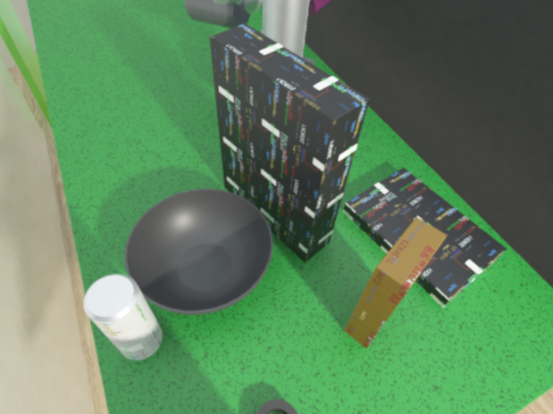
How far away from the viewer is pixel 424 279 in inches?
21.09

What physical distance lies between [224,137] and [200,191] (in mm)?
88

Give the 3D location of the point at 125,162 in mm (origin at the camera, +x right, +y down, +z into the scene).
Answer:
(-273, -80, 679)

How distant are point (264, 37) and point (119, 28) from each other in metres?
0.71

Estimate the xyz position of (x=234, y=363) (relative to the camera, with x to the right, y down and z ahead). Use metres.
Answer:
(-0.053, 0.197, 0.473)

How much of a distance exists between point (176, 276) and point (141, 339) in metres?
0.12

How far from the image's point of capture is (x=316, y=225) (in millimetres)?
499

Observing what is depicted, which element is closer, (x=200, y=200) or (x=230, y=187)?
(x=200, y=200)

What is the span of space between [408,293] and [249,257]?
237mm

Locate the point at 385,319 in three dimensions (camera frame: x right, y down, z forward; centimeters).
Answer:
(12.1, 12.5, 41.4)

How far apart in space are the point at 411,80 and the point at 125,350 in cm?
80.1

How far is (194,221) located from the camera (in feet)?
1.90

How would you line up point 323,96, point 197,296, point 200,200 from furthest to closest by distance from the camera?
point 200,200 → point 197,296 → point 323,96

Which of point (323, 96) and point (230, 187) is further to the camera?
point (230, 187)

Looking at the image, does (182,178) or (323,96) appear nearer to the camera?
(323,96)

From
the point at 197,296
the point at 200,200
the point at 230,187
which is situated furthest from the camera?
the point at 230,187

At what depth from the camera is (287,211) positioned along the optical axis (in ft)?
1.71

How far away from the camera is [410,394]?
45.8 cm

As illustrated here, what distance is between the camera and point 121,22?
996 mm

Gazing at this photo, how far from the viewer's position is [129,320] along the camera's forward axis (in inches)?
15.17

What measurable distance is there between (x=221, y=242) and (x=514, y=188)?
0.57m

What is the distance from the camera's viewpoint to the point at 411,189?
63.7 cm

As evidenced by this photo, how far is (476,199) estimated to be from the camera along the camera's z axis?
81.1 cm
